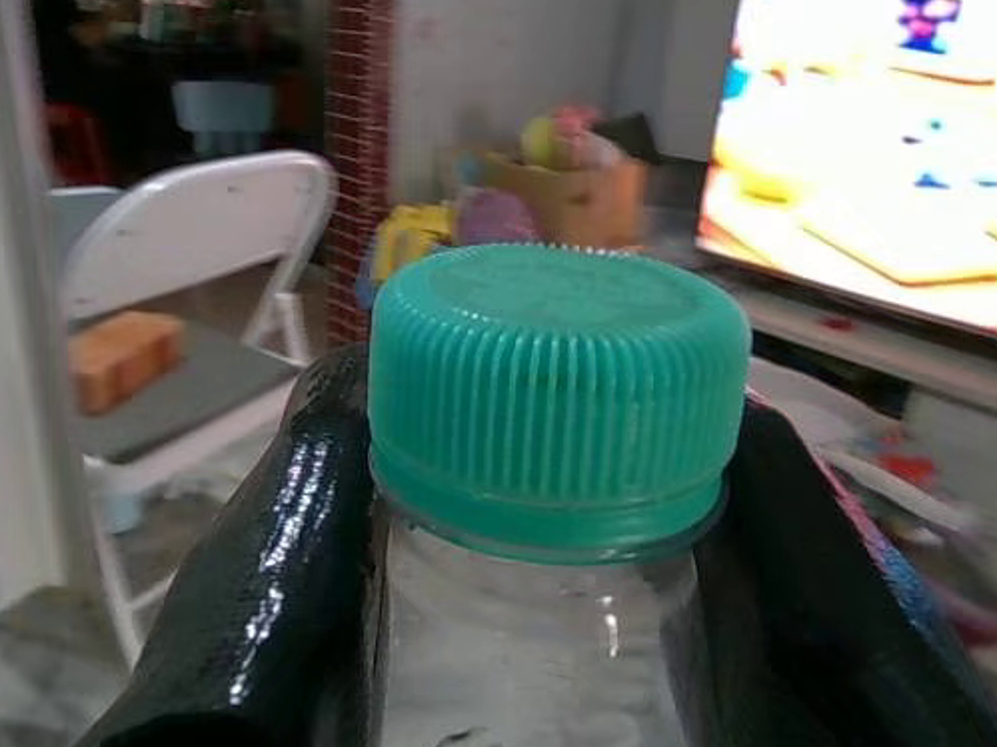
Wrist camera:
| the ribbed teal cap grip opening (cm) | 3.1 |
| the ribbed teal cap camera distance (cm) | 6.0 |
